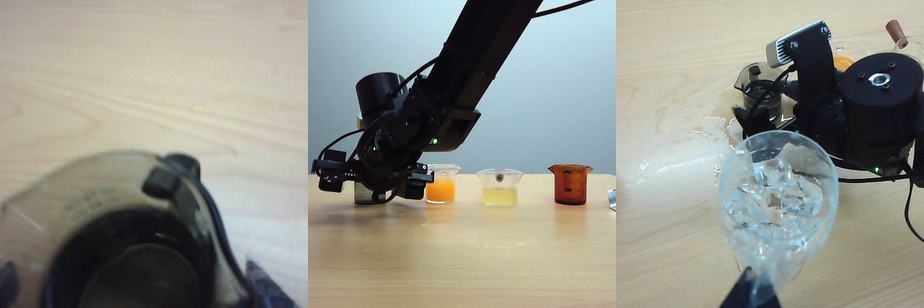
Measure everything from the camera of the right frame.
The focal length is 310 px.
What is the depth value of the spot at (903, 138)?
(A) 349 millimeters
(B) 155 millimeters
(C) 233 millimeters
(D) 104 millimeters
C
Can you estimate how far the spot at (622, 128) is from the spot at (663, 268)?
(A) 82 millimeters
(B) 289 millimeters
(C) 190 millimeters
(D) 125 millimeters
C
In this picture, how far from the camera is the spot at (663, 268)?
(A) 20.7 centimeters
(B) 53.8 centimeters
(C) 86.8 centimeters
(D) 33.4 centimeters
D
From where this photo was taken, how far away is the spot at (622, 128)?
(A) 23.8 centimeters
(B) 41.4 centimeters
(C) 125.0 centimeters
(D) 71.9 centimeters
B
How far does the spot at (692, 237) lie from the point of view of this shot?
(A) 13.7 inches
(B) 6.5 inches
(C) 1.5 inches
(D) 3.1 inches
A
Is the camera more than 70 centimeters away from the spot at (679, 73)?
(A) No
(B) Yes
A
